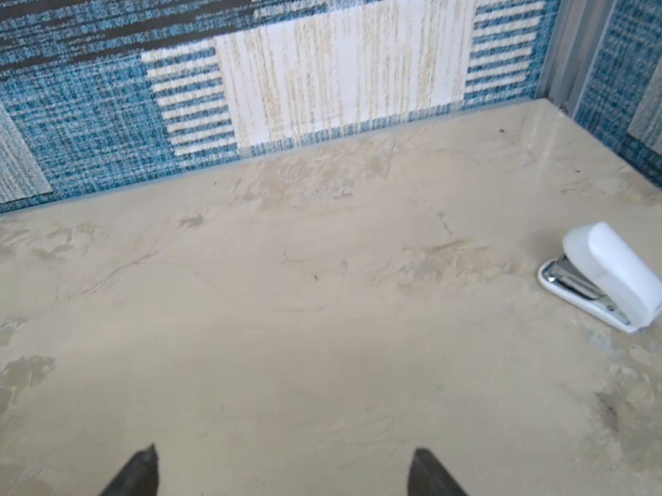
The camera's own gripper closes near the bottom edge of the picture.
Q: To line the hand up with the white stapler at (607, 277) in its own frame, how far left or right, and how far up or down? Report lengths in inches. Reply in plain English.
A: The in-plane displacement from the gripper axis to the white stapler at (607, 277) amounts to 7.4 in right and 1.3 in down.
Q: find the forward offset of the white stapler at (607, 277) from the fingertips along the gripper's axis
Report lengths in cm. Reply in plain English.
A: Depth-wise, along the approach, the white stapler at (607, 277) lies in front of the fingers by 13.7 cm.
